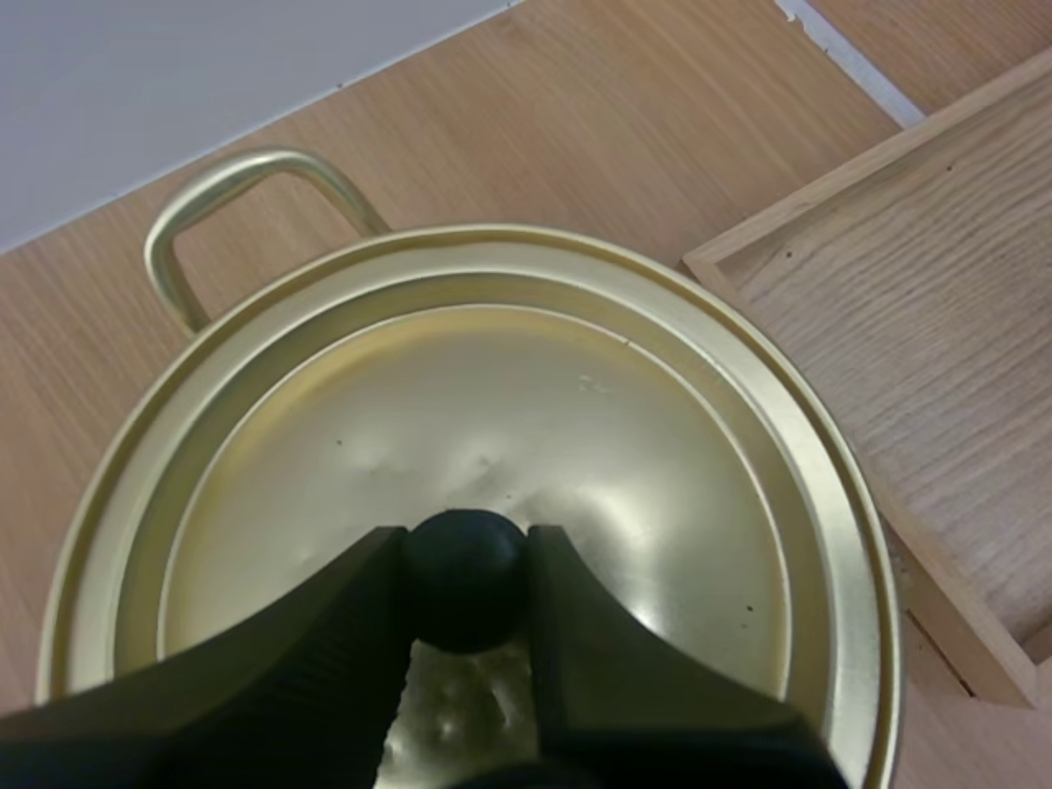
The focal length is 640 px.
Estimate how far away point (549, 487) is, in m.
0.139
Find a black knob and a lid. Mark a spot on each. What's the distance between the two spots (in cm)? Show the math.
Black knob: pixel (464, 572), depth ≈ 11.1 cm
Lid: pixel (625, 446), depth ≈ 14.3 cm
Difference across the image ≈ 3.8 cm
Depth difference = 14.3 - 11.1 = 3.2 cm
Straight-line distance = sqrt(difference across the image^2 + depth difference^2) = sqrt(3.8^2 + 3.2^2) = 5.0 cm
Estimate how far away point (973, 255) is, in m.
0.227
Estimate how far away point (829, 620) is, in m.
0.129
